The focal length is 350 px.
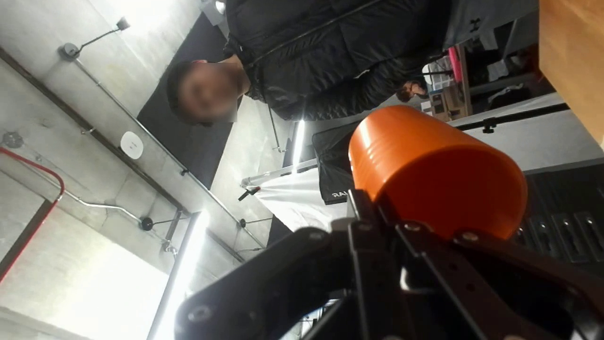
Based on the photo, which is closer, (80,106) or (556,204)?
(556,204)

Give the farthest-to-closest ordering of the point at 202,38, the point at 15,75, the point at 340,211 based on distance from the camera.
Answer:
the point at 202,38
the point at 15,75
the point at 340,211

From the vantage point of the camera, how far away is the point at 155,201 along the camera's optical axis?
300.9 centimetres

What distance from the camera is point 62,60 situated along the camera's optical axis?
247.5cm

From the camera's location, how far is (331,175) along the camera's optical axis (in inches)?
62.73

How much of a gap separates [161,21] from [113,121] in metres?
1.34

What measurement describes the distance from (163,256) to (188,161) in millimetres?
956

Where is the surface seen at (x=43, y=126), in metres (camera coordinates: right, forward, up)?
(-1.704, 2.270, 0.298)

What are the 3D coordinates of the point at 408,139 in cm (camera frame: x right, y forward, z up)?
(4.9, 16.3, 1.5)

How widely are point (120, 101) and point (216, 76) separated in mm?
2234

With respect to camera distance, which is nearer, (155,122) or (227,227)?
(155,122)

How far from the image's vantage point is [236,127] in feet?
14.13

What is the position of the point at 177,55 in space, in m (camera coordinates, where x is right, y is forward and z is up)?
(-1.321, 3.632, 1.224)

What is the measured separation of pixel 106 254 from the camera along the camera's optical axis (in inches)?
92.97

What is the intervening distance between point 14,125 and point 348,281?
2.70 meters

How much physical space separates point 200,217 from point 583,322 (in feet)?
10.38

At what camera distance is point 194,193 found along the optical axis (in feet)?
11.35

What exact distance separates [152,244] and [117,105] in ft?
3.87

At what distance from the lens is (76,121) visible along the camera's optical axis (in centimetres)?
245.5

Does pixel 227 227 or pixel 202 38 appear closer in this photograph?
pixel 227 227

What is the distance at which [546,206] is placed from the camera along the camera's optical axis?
140.5 cm

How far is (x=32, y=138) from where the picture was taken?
2.20 m

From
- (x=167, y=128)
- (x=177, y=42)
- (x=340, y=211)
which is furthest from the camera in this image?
(x=177, y=42)
